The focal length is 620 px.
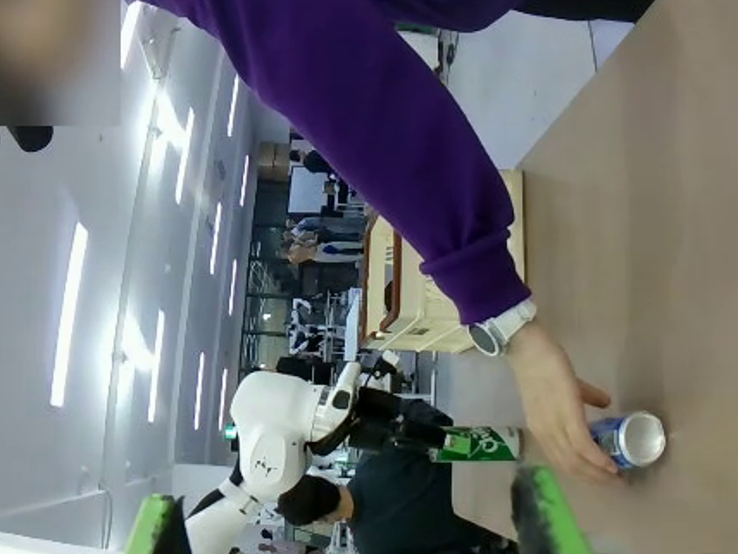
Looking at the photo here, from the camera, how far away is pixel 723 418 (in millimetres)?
447

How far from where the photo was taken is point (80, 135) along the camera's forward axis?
301.9cm

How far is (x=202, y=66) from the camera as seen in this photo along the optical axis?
480.6 centimetres

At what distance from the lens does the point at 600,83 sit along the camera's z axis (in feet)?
2.328

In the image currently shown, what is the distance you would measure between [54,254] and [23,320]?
43.6cm

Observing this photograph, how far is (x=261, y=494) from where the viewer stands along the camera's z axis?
0.869 meters

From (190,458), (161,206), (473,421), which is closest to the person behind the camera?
(473,421)

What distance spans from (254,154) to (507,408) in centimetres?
471.3

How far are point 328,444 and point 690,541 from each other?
53.2 centimetres

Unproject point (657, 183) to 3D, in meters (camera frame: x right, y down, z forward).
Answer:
(0.295, -0.099, 0.582)

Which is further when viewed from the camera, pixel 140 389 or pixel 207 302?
pixel 207 302

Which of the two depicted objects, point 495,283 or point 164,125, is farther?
point 164,125

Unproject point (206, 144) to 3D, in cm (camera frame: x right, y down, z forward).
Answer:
(-136.4, -113.1, 500.5)

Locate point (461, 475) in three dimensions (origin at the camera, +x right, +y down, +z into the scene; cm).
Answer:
(18.4, 38.9, 116.5)

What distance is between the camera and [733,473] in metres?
0.420

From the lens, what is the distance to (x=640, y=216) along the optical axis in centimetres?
61.2

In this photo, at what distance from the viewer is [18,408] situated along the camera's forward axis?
8.095ft

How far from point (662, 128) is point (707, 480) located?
0.346 metres

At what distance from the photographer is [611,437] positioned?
54.2 centimetres

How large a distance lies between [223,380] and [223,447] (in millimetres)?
589

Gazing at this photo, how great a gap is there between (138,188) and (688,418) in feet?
13.334

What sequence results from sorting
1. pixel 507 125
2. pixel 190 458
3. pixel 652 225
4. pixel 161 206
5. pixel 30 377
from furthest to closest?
pixel 190 458 → pixel 161 206 → pixel 507 125 → pixel 30 377 → pixel 652 225
